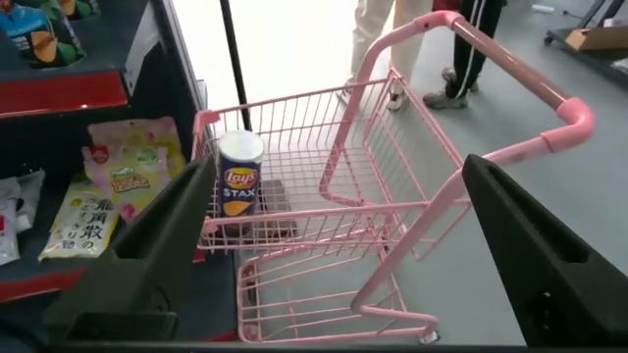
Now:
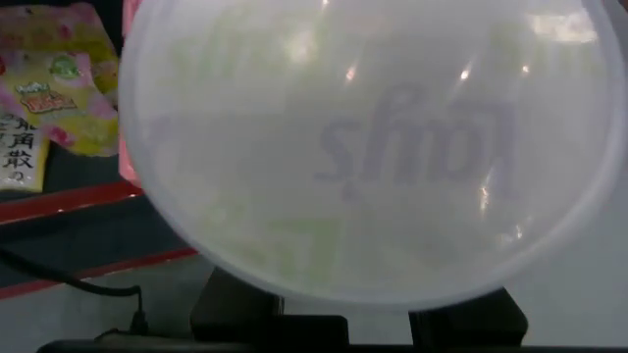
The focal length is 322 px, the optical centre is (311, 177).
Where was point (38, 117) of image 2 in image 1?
[119, 195]
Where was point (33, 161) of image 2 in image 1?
[103, 233]
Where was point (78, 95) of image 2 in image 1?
[153, 176]
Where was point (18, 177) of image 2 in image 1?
[88, 246]
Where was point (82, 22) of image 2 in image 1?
[164, 129]
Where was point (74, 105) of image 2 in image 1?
[147, 185]
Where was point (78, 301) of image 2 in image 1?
out of view
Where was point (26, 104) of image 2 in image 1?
[114, 185]
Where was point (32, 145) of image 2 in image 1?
[105, 221]
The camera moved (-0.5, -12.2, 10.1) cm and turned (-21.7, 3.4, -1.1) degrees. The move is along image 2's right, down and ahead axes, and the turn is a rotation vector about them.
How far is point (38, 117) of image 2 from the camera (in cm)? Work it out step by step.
Match in image 1: (119, 195)
Lens distortion: small
With the camera's turn undone = (119, 195) rotated by (21.7, -3.4, 1.1) degrees = (81, 63)
Parallax in y = 63 − 117 = -54 px
Pixels from centre = 63 − 177 = -114 px
Depth = (focal length × move down − pixels from centre × move ahead) / parallax = (322 × (-12.2) − (-114) × 10.1) / (-54) = (-3928.4 − (-1151.4)) / (-54) = -2777 / (-54) = 51.4 cm
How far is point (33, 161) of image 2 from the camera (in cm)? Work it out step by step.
Match in image 1: (103, 233)
Lens distortion: small
With the camera's turn undone = (103, 233) rotated by (21.7, -3.4, 1.1) degrees = (73, 105)
Parallax in y = 105 − 161 = -56 px
Pixels from centre = 105 − 177 = -72 px
Depth = (focal length × move down − pixels from centre × move ahead) / parallax = (322 × (-12.2) − (-72) × 10.1) / (-56) = (-3928.4 − (-727.2)) / (-56) = -3201.2 / (-56) = 57.2 cm
